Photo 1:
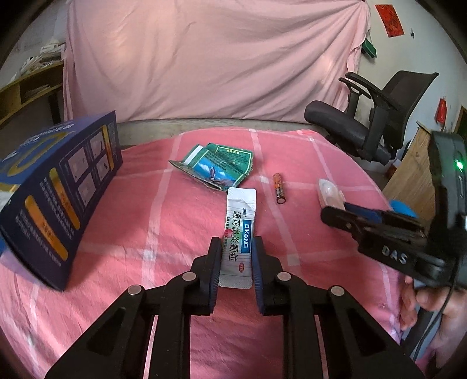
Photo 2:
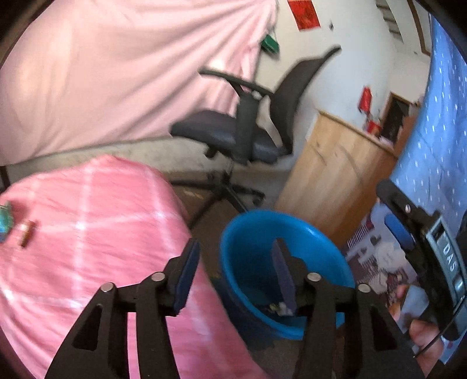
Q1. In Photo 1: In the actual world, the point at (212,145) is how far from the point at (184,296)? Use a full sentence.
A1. Measured point to point, the point at (212,145) and the point at (184,296) are 0.178 metres apart.

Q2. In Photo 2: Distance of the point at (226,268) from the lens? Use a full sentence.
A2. The distance from the camera to the point at (226,268) is 0.228 metres.

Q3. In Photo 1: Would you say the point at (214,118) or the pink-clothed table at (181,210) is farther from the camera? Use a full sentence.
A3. Of the point at (214,118) and the pink-clothed table at (181,210), the one with the larger depth is the point at (214,118).

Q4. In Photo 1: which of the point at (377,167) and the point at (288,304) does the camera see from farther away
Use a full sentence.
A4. Of the point at (377,167) and the point at (288,304), the camera is farther from the point at (377,167).

